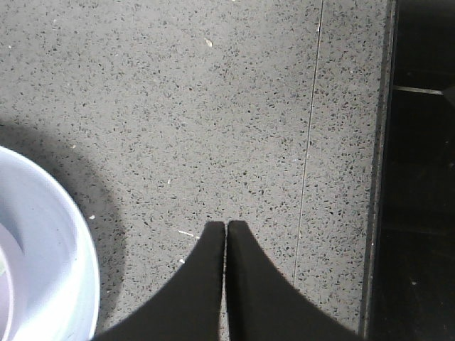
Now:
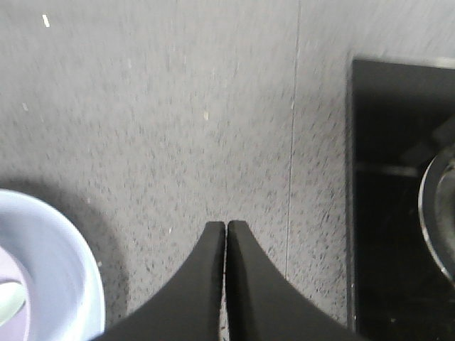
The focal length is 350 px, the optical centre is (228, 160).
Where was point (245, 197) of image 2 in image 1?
[255, 144]
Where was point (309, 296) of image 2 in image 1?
[323, 255]
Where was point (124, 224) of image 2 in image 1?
[116, 173]
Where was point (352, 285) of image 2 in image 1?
[373, 243]
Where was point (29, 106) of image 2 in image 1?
out of view
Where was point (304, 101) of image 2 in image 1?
[333, 21]
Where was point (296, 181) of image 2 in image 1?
[317, 125]
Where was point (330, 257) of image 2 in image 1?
[350, 213]
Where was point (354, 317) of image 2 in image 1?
[371, 277]
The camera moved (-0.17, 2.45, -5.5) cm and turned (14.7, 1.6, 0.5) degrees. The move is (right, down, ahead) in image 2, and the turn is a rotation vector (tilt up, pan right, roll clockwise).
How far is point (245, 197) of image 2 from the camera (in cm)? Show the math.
In image 1: (255, 144)
Lens distortion: small
With the camera's turn undone = (255, 144) rotated by (-14.7, -1.6, -0.5) degrees = (246, 235)
Disparity in y = 235 - 197 = 38 px
Pixels from centre = 235 - 160 = 75 px
Depth = (focal length * move down - pixels from centre * move ahead) / disparity = (350 * 2.45 - 75 * (-5.5)) / 38 = (857.5 - (-412.5)) / 38 = 1270 / 38 = 33.4 cm
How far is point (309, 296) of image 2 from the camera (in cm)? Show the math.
In image 1: (323, 255)
Lens distortion: small
With the camera's turn undone = (323, 255) rotated by (-14.7, -1.6, -0.5) degrees = (324, 359)
Disparity in y = 359 - 296 = 63 px
Pixels from centre = 359 - 160 = 199 px
Depth = (focal length * move down - pixels from centre * move ahead) / disparity = (350 * 2.45 - 199 * (-5.5)) / 63 = (857.5 - (-1094.5)) / 63 = 1952 / 63 = 31.0 cm
